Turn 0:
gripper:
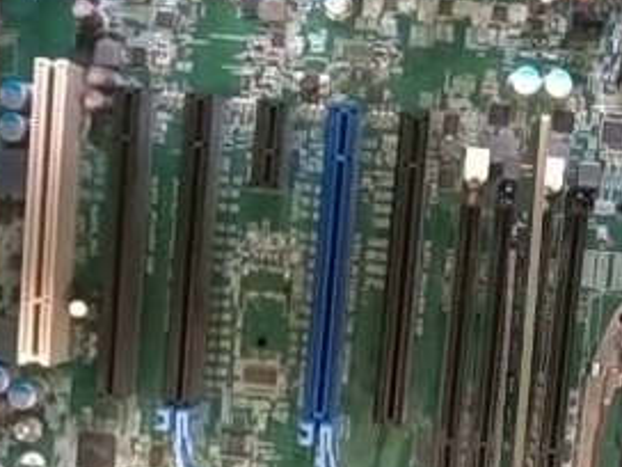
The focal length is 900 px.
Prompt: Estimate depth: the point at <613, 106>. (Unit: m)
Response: Roughly 0.256 m

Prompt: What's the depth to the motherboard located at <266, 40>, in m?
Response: Roughly 0.269 m

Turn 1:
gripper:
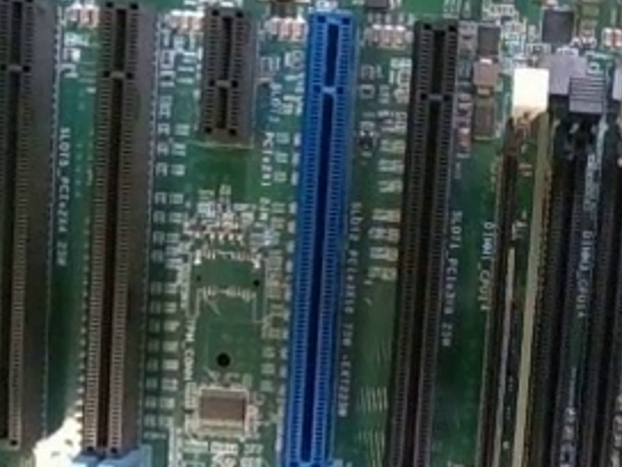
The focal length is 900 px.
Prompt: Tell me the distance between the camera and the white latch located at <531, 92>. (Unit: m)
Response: Roughly 0.163 m

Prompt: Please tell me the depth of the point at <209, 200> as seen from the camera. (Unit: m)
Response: Roughly 0.188 m

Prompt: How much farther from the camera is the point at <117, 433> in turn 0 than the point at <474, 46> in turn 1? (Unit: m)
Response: 0.089 m

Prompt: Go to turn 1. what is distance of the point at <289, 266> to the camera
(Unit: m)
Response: Roughly 0.186 m

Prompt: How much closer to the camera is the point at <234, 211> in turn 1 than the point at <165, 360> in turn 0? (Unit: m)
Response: 0.076 m

